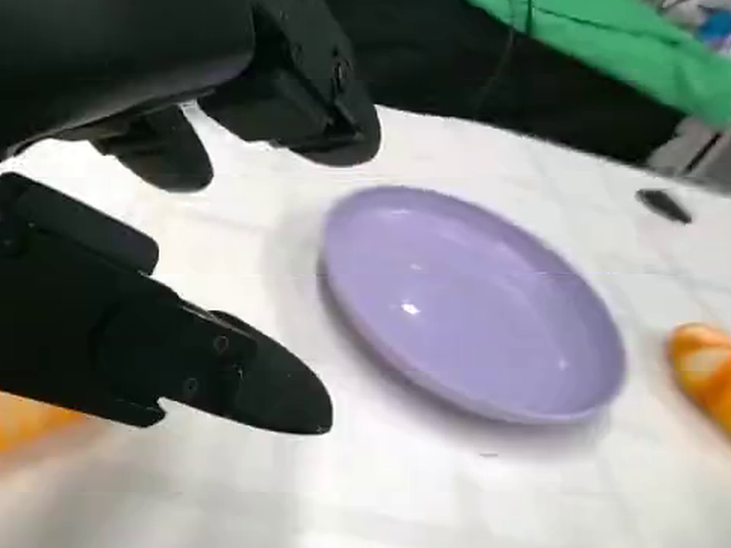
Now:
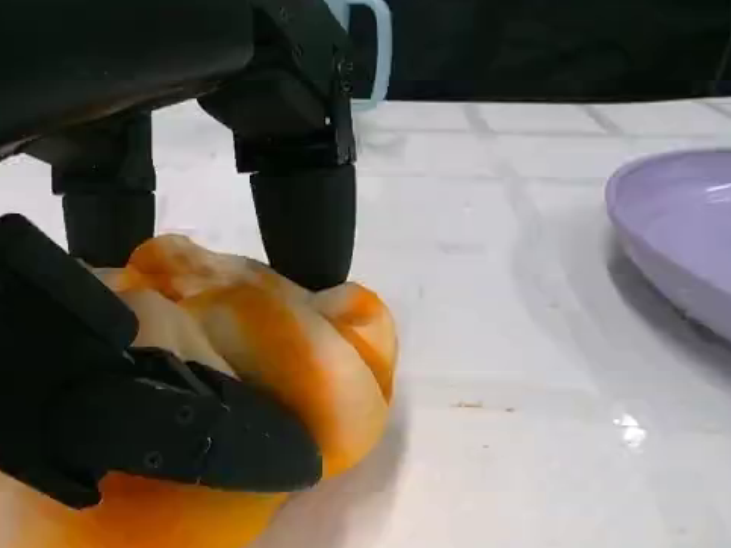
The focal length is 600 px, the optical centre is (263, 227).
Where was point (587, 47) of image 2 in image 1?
[403, 42]
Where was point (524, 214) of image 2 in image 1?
[288, 203]
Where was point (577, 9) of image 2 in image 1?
[403, 9]
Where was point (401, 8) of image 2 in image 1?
out of view
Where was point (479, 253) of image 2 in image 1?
[248, 230]
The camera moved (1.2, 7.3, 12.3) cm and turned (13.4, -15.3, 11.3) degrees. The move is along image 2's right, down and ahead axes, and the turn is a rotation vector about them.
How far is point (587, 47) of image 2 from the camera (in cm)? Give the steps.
Same point in image 1: (403, 42)
Lens distortion: small
Without the rotation = (403, 42) rotated by (-13.4, 15.3, -11.3) degrees = (546, 137)
Shift in y = 137 - 47 = 90 px
Pixels from centre = 137 - 227 = -90 px
Depth = (focal length · move down - pixels from centre · move ahead) / shift = (600 · 7.3 - (-90) · 12.3) / 90 = (4380 - (-1107)) / 90 = 5487 / 90 = 61.0 cm
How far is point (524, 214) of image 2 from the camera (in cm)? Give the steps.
Same point in image 1: (288, 203)
Lens distortion: small
Without the rotation = (288, 203) rotated by (-13.4, 15.3, -11.3) degrees = (465, 326)
Shift in y = 326 - 214 = 112 px
Pixels from centre = 326 - 227 = 99 px
Depth = (focal length · move down - pixels from centre · move ahead) / shift = (600 · 7.3 - 99 · 12.3) / 112 = (4380 - 1217.7) / 112 = 3162.3 / 112 = 28.2 cm
